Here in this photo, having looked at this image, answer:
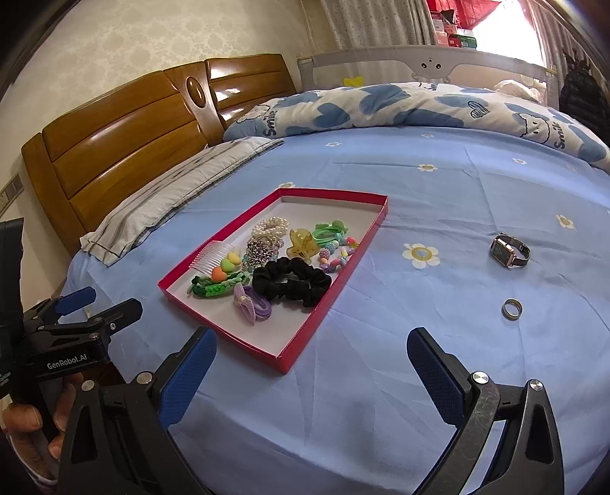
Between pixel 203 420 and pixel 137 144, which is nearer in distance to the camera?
pixel 203 420

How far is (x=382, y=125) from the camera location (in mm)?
795

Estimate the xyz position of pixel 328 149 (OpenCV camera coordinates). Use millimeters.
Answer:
(55, -338, 654)

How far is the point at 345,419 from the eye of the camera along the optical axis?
13.8cm

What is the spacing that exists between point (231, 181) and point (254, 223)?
0.315 m

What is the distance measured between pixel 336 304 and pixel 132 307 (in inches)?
7.36

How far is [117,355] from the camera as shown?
0.216 metres

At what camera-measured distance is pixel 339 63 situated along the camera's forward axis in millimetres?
1241

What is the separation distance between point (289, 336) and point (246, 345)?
1.86 inches

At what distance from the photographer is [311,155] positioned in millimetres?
643

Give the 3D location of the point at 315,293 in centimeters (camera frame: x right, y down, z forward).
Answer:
(0.6, 3.0, 22.1)

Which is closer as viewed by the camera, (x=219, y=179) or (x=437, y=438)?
(x=437, y=438)

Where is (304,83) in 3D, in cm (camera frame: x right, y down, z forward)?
(-4.6, -139.9, 146.3)

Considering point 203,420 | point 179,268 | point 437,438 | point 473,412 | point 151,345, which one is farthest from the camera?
point 179,268

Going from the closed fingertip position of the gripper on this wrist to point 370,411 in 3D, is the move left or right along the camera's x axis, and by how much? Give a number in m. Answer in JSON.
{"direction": "right", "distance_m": 0.042}

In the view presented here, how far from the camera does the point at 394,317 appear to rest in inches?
7.94

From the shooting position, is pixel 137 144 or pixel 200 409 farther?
pixel 137 144

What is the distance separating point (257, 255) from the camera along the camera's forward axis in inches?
11.98

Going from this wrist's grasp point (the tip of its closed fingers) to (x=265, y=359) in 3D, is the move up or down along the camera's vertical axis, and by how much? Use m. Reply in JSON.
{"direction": "down", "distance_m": 0.042}

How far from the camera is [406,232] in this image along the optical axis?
299mm

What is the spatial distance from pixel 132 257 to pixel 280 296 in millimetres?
401

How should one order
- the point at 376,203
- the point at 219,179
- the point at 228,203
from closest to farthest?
the point at 376,203 → the point at 228,203 → the point at 219,179

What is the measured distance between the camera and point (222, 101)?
1006mm

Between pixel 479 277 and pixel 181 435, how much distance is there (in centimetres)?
33.5

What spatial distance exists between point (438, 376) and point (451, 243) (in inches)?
9.38

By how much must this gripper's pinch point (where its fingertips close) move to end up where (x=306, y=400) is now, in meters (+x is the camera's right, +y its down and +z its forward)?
(-0.004, 0.069, 0.026)

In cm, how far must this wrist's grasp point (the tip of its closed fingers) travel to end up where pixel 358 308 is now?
10.1
